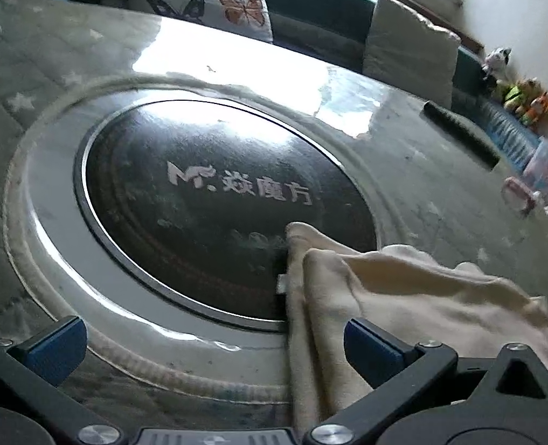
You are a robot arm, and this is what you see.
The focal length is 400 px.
Which has the lower depth value, the spot at (406,95) or the spot at (427,248)?
the spot at (427,248)
Where along the depth axis is the spot at (176,233), counting from the camera? [cm]
roughly 23.5 centimetres
How far off is the spot at (176,233) from the spot at (203,289)? [cm]
roughly 4.2 centimetres
What's the camera depth reading for the spot at (390,141)? [cm]
roughly 47.0 centimetres
Please estimate how far the spot at (390,141) lies from the spot at (433,116). [cm]
roughly 24.1 centimetres
What's nearer the camera in this picture, the spot at (203,289) or the spot at (433,116)?
the spot at (203,289)
What's the z-distance of the spot at (54,12) from the camera? [cm]
roughly 39.5 centimetres
How far does the spot at (54,12) sit from the spot at (427,248)? [cm]
roughly 49.6 centimetres
